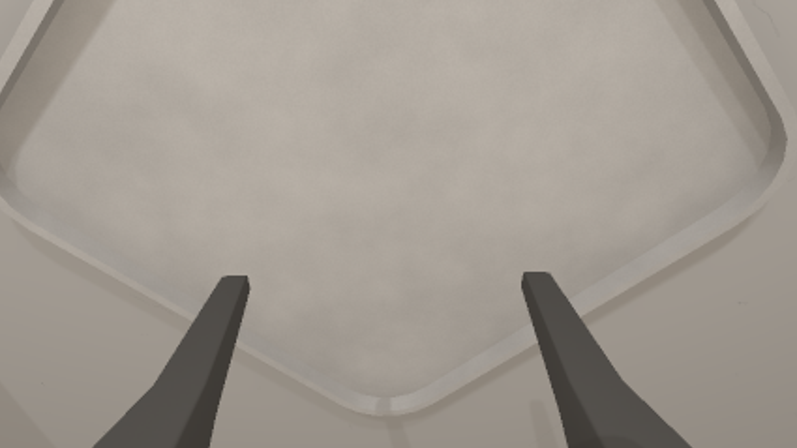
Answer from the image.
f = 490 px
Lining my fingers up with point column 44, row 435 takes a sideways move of 21cm left.
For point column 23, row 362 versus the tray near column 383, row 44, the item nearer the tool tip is the tray near column 383, row 44.
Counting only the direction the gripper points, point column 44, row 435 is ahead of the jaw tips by 8cm.
